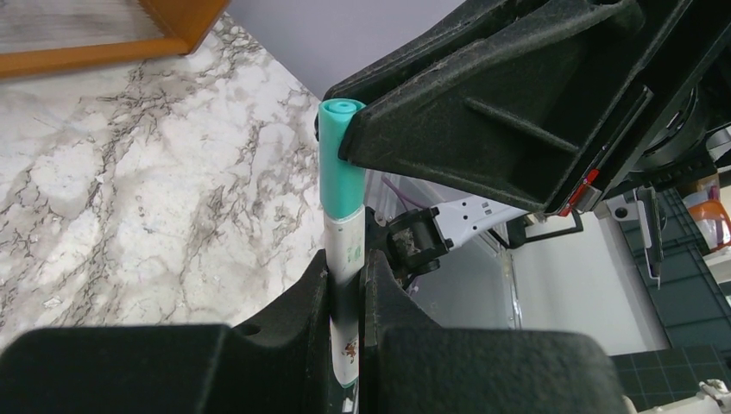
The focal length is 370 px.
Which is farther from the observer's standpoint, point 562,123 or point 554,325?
point 554,325

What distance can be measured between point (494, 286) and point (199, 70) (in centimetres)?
78.3

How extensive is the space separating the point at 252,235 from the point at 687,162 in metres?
0.417

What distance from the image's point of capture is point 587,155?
0.123 m

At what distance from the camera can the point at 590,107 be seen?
0.387 feet

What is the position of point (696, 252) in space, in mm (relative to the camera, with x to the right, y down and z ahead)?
(1776, 243, 1966)

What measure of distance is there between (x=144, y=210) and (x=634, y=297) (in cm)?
245.2

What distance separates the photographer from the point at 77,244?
1.075ft

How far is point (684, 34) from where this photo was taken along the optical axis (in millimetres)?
118

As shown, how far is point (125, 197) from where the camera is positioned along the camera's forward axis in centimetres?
37.3

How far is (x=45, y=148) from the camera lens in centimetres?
33.9

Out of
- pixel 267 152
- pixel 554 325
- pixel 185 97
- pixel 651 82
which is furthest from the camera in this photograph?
pixel 554 325

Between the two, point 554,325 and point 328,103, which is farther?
point 554,325

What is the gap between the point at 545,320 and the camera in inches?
90.61

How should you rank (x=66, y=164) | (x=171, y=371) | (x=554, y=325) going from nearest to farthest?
(x=171, y=371) < (x=66, y=164) < (x=554, y=325)

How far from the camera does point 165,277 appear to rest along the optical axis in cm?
37.0

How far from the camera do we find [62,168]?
1.125ft

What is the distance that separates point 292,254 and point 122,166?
217mm

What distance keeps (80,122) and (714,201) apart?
9.236 feet

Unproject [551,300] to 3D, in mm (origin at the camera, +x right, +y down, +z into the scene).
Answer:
(1184, 594, 2345)

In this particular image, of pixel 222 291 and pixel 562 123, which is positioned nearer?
pixel 562 123

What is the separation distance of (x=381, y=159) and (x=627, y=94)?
0.278 ft

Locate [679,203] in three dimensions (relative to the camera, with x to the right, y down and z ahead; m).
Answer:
(1.838, -0.018, 2.149)
